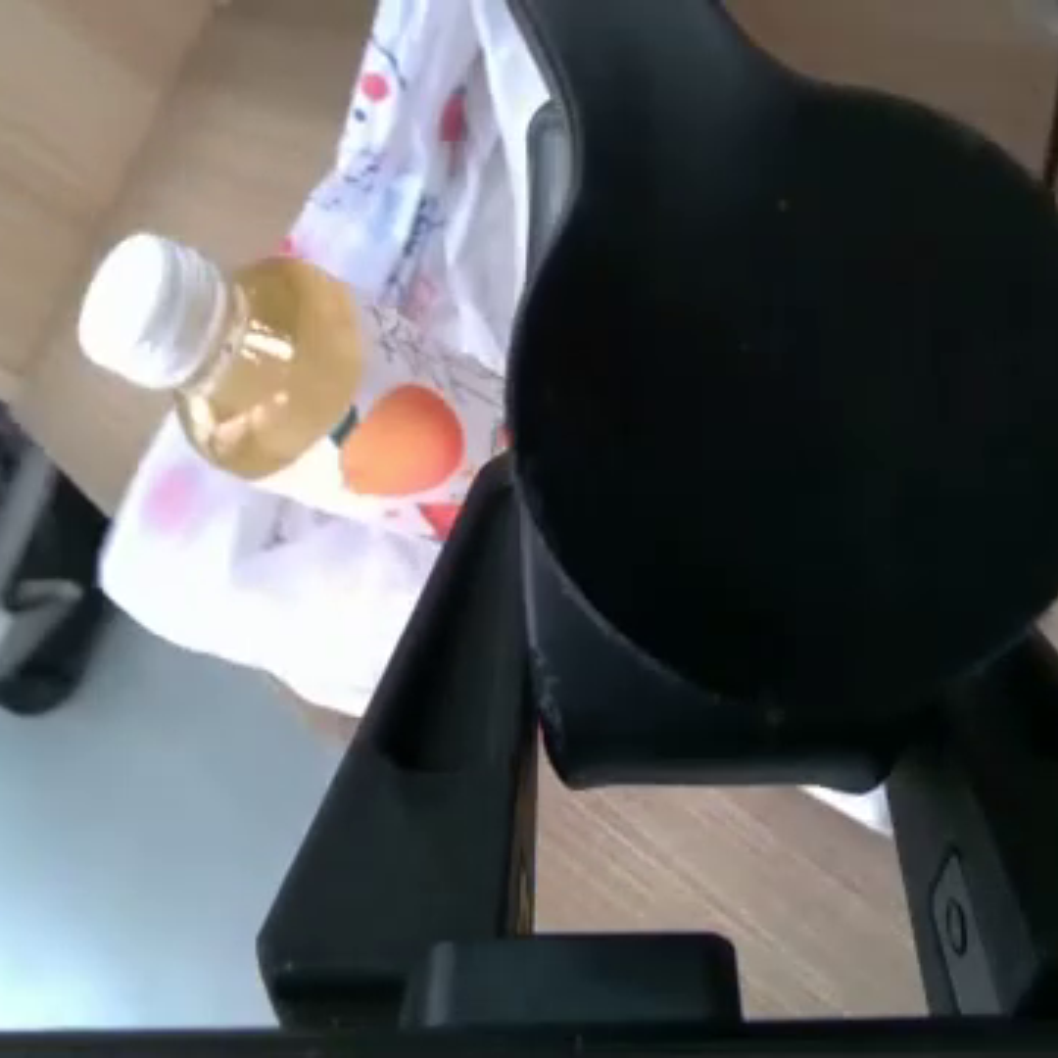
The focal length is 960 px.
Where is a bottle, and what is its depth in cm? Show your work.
Position in the image: (336, 409)
Endpoints: (234, 471), (342, 283)
Size in pixels = √((342 - 234)² + (471 - 283)²) = 217 px
Actual size ≈ 6.7 cm
Distance from the camera = focal length · actual size / size in pixels = 960 · 6.7 / 217 = 29.6 cm
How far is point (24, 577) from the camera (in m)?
1.618
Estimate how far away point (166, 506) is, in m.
0.362
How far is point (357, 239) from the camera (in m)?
0.458
